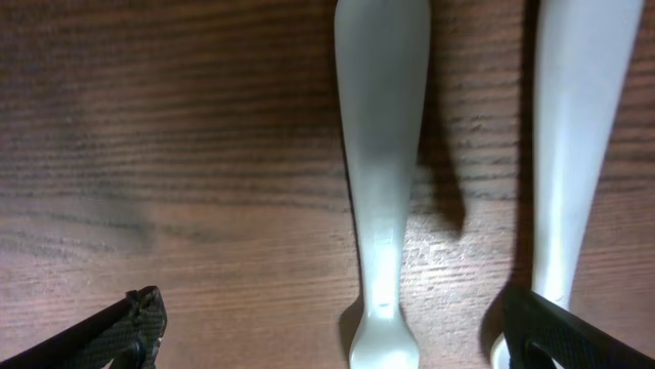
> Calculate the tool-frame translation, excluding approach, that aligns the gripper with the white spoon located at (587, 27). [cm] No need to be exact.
The gripper should go 6 centimetres to the right and 7 centimetres up.
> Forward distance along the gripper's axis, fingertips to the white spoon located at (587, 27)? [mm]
12 millimetres forward.
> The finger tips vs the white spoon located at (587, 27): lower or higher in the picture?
In the picture, the finger tips appear lower than the white spoon located at (587, 27).
